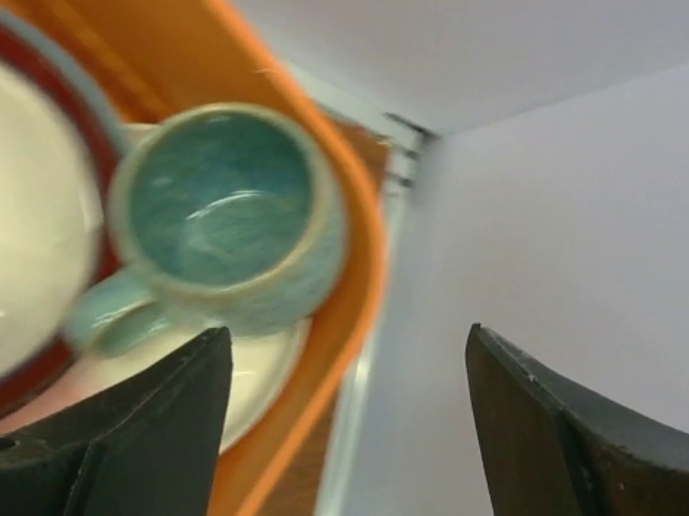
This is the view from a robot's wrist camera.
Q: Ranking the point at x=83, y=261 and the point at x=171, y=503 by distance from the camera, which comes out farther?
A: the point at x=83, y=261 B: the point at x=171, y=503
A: A
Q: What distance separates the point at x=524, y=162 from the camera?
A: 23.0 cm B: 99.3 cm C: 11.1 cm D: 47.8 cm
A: D
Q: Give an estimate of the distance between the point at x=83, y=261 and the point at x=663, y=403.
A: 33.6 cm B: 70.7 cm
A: A
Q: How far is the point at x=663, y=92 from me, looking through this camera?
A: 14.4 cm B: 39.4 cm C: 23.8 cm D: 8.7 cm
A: B
